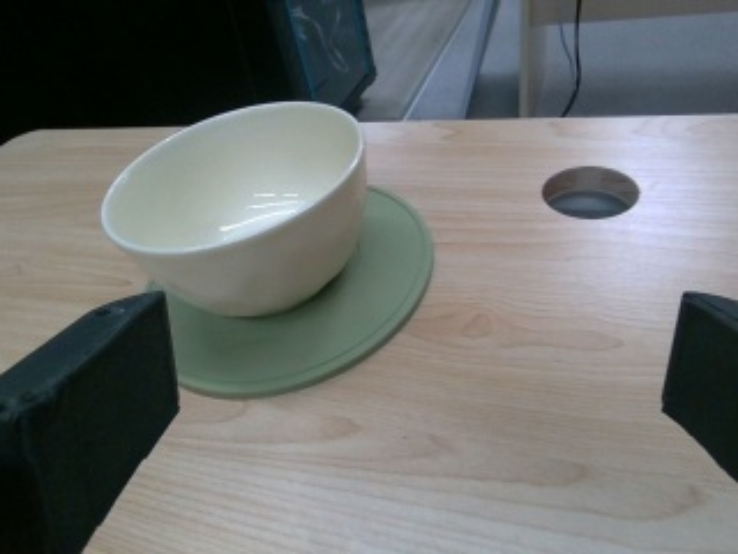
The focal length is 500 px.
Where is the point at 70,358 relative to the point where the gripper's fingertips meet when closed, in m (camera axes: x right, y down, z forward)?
(-0.050, 0.002, -0.045)

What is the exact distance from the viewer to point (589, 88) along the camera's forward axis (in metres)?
1.645

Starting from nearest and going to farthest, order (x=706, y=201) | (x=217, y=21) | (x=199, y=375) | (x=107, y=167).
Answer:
(x=199, y=375) < (x=706, y=201) < (x=107, y=167) < (x=217, y=21)

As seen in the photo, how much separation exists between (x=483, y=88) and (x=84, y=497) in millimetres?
1889

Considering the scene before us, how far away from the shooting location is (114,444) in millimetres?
74

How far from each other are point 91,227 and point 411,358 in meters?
0.261

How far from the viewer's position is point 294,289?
0.216 m

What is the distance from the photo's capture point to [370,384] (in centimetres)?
20.8

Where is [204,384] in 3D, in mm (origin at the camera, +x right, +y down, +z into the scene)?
(-72, 47, 220)

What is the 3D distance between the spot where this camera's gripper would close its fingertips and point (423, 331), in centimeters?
11.3

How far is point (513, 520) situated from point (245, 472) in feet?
0.323

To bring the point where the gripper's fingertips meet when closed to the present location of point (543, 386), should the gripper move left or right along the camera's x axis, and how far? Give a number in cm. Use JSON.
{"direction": "right", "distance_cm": 5.6}

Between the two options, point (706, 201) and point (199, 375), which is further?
point (706, 201)

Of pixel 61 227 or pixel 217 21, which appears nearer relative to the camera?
pixel 61 227

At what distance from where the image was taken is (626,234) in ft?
0.793

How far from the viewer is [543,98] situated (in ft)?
5.335

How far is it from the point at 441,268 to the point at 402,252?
2.2cm

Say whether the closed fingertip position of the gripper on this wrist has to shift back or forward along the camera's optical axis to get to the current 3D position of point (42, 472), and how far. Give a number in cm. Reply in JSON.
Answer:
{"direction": "back", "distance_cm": 5.4}

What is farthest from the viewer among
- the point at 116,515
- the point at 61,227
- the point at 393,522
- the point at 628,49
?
the point at 628,49

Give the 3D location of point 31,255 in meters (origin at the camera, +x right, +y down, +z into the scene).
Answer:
(-0.228, -0.015, 0.338)

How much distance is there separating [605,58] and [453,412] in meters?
1.961

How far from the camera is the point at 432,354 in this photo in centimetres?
21.2

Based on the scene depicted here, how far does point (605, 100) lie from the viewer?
157.0cm

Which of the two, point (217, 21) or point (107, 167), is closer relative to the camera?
point (107, 167)

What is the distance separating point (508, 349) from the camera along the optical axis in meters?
0.207

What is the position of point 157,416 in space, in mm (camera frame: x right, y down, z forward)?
(-36, 24, 86)

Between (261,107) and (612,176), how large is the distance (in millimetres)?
195
